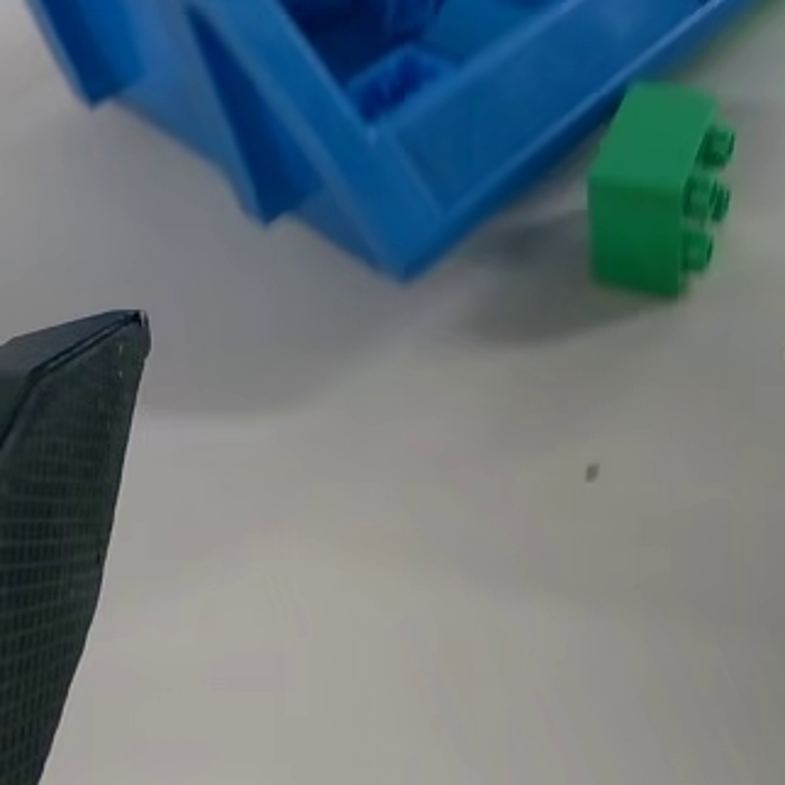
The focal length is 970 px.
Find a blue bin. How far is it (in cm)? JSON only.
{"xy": [354, 166], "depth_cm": 18.6}
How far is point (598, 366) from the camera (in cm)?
19.6
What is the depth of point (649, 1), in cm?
21.4
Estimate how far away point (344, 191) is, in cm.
18.8
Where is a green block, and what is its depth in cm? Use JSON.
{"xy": [664, 188], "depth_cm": 18.2}
